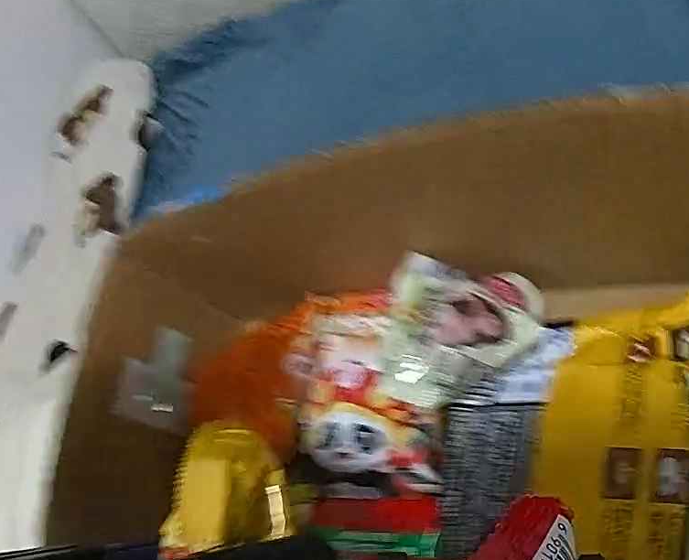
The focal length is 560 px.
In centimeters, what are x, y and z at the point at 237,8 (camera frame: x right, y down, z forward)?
(-33.2, -75.8, 142.6)

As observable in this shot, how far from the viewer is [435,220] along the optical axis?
0.22 meters

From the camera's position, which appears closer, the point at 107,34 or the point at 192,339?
the point at 192,339

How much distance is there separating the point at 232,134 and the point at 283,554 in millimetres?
1129

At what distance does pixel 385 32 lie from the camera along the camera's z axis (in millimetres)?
1086

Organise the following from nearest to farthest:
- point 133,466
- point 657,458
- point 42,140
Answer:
point 657,458, point 133,466, point 42,140

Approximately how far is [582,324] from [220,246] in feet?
0.54

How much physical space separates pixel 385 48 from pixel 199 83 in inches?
21.91

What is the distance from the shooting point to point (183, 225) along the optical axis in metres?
0.25

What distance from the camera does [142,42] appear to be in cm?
152.7

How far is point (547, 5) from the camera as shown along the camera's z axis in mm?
888

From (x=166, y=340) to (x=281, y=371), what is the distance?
7.8 cm

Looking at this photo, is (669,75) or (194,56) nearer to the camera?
(669,75)

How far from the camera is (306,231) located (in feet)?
0.80

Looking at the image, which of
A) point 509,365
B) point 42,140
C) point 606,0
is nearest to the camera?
point 509,365

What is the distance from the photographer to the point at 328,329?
26.4 centimetres

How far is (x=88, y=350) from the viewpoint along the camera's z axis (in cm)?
25.8

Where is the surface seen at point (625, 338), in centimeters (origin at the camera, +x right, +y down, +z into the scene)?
(10.3, 1.9, 19.0)

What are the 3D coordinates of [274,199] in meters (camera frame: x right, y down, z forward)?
(-0.029, -0.033, 0.228)

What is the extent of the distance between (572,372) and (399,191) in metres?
0.09

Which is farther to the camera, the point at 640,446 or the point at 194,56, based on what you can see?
the point at 194,56

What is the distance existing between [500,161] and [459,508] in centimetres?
12.5

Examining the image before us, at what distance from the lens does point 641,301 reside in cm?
21.3
